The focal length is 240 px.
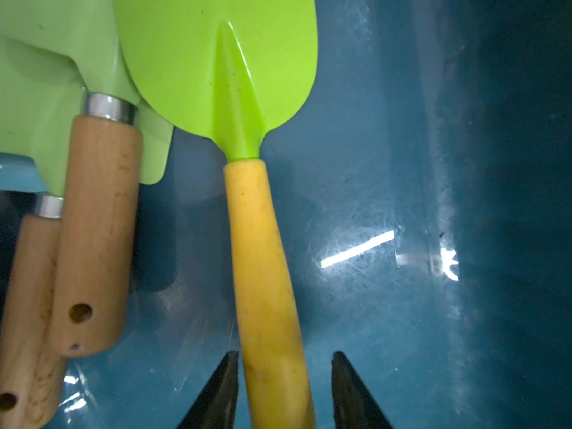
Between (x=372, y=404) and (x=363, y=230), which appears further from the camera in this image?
(x=363, y=230)

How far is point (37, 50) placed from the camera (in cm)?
8.0

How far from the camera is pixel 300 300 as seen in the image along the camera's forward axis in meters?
0.12

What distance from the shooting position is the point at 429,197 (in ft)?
0.36

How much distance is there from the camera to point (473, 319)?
0.12 m

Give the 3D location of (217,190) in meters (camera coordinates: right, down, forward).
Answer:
(-0.031, -0.010, 0.108)

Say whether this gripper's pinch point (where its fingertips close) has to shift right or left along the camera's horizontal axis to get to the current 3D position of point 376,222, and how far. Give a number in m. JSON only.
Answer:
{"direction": "right", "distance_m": 0.041}

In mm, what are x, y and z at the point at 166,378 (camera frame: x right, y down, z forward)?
(-65, 84, 134)

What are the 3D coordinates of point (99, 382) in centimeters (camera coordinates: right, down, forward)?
(-10.0, 8.4, 13.2)

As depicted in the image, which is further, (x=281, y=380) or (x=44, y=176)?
(x=44, y=176)

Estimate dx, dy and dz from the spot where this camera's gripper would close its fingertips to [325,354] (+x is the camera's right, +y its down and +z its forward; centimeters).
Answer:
(2.0, 2.3, 3.4)

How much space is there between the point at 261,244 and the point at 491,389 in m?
0.14

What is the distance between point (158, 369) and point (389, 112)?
0.549 feet

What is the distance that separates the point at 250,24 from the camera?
84mm

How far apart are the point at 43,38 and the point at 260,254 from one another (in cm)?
9.9

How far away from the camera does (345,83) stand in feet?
0.32

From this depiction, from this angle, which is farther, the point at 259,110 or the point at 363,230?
the point at 363,230

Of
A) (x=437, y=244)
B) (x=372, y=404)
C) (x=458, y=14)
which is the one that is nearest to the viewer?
(x=372, y=404)

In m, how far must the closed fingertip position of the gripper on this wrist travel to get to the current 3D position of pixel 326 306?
0.03

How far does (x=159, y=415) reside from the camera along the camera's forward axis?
14.0 cm

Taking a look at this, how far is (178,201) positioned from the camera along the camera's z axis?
110mm

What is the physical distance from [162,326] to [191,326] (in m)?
0.01

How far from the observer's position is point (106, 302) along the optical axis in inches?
3.48

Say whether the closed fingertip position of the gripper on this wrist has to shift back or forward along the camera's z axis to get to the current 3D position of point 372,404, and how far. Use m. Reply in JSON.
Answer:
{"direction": "back", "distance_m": 0.030}

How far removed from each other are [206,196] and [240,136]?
35 mm

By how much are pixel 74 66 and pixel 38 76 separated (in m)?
0.01

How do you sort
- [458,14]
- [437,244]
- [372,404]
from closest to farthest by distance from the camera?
[372,404] → [458,14] → [437,244]
